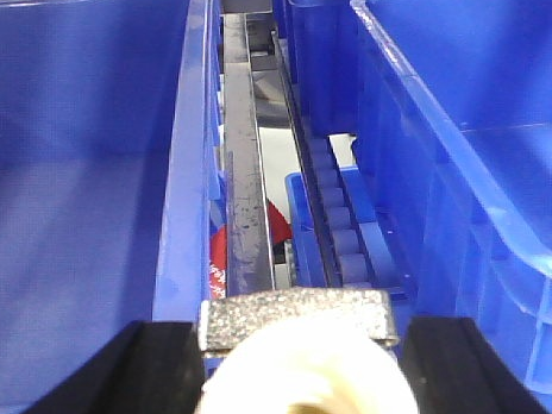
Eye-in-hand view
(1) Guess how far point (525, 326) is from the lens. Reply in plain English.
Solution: Measured from the camera, point (525, 326) is 0.255 m away.
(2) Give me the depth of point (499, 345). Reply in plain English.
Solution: From where the picture was taken, point (499, 345) is about 0.286 m away.
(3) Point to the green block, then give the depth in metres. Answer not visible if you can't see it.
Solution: not visible
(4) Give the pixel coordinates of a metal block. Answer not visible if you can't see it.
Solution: (294, 311)
